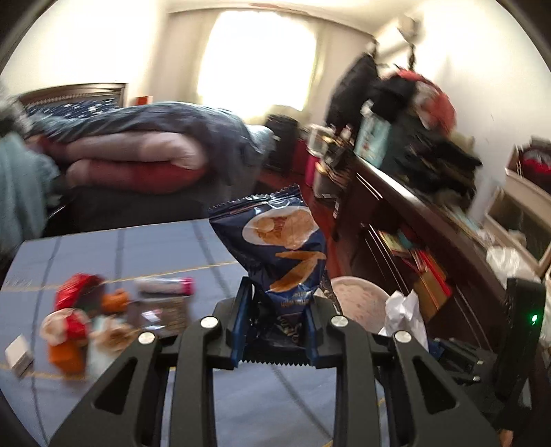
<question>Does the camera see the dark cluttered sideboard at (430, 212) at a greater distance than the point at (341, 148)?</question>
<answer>no</answer>
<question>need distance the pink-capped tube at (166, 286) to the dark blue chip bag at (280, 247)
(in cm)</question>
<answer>That's roughly 24 cm.</answer>
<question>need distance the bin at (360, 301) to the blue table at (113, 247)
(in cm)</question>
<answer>I'd say 60 cm.</answer>
